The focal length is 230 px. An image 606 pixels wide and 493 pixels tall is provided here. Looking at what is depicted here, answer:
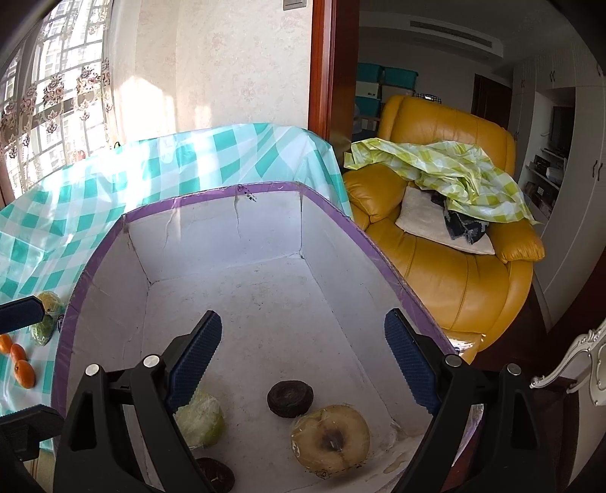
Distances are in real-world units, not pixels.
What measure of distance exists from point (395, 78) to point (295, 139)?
3.887 meters

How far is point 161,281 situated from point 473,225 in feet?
3.135

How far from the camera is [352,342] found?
9.19 inches

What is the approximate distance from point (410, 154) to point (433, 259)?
0.449 meters

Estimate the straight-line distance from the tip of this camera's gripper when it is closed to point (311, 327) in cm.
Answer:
13.7

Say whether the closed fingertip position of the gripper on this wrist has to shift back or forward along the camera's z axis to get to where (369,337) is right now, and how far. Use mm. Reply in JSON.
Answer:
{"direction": "forward", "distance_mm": 72}

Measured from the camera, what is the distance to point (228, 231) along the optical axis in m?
0.302

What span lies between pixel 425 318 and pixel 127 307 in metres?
0.296

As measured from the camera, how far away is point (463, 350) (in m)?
0.681

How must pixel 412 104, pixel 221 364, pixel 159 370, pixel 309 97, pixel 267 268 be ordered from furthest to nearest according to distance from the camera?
pixel 412 104, pixel 309 97, pixel 267 268, pixel 221 364, pixel 159 370

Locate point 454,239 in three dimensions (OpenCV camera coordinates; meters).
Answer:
(0.558, -0.047, 0.739)

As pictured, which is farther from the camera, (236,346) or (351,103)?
(351,103)

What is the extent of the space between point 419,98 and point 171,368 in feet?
4.953

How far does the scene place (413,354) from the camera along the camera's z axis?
0.262 feet

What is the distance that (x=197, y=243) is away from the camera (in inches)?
11.52

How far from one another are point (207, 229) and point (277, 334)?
6.39 inches

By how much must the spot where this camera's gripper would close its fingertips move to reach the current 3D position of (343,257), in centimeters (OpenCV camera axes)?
(3.8, -3.1, 10.4)

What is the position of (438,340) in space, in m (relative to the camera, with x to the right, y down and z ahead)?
(0.081, 0.054, 0.118)

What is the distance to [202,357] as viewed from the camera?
8.6 centimetres

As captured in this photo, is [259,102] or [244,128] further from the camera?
[259,102]

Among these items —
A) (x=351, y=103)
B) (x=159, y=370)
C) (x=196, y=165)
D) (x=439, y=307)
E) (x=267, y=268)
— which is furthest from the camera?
(x=351, y=103)

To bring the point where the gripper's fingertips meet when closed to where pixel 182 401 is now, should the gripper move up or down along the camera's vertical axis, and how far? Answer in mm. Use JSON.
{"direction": "down", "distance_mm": 18}

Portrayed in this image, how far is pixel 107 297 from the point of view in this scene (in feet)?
0.562

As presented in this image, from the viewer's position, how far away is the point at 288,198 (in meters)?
0.298

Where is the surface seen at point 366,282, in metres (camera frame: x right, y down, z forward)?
(0.054, 0.027, 0.201)

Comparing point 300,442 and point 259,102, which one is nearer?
point 300,442

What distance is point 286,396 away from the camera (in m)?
0.170
